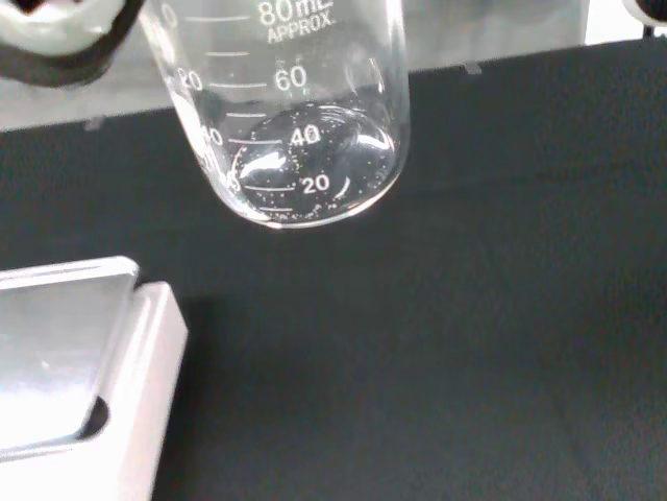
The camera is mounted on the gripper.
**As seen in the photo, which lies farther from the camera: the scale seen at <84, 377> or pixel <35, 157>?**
Pixel <35, 157>

